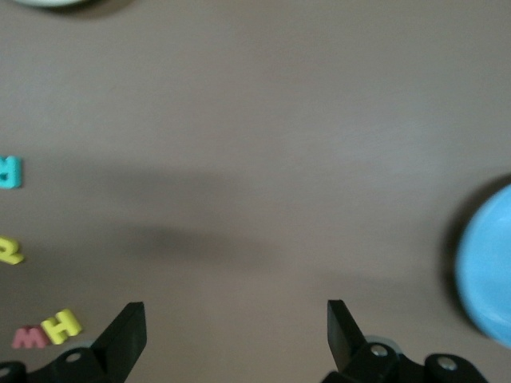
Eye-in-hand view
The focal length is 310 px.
Prompt: Scanning sideways across the image, starting from which edge, right or left, would the blue plate located at <483, 261> turn up later?
Response: left

Prompt: To push the blue plate located at <483, 261> off the nearer of the photo's left and right edges, which side of it do I poke, right or left?
Response: left

Prompt: Scanning this image left to right, as in English, would you reach the yellow h-like letter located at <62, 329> after or before the centre?
Response: before

